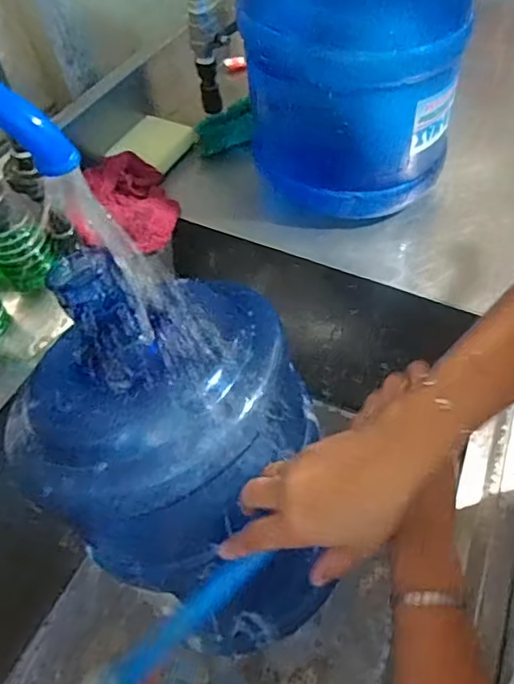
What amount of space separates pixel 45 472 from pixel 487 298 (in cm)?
46.4

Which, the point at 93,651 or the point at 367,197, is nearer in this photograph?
the point at 367,197

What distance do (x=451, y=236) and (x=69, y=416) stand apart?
0.470 m

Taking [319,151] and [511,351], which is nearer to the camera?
[511,351]

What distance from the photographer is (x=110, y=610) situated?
82.7 centimetres

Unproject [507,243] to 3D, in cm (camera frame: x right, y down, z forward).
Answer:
(32.0, -12.8, 65.1)

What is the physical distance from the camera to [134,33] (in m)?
0.789

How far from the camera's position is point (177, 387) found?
0.486m

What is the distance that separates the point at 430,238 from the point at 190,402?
37.4 cm

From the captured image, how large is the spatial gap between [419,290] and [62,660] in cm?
63.2

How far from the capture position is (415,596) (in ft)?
1.264

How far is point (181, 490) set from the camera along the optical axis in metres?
0.474

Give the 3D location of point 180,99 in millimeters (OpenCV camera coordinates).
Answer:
(-115, -385, 851)

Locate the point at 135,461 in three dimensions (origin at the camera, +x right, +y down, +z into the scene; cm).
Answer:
(-8.7, 8.4, 47.7)

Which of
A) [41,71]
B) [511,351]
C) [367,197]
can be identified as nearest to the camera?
[511,351]

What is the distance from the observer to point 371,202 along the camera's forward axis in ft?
2.104

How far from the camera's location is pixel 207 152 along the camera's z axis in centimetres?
76.9

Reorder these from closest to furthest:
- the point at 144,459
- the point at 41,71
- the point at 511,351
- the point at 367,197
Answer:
the point at 511,351 < the point at 144,459 < the point at 367,197 < the point at 41,71

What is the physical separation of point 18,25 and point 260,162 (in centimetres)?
34.0

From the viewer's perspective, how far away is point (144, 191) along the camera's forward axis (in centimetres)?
71.0

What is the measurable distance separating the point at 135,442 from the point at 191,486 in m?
0.056

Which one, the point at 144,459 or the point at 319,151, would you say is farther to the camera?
the point at 319,151

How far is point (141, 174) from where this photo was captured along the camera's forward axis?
722mm
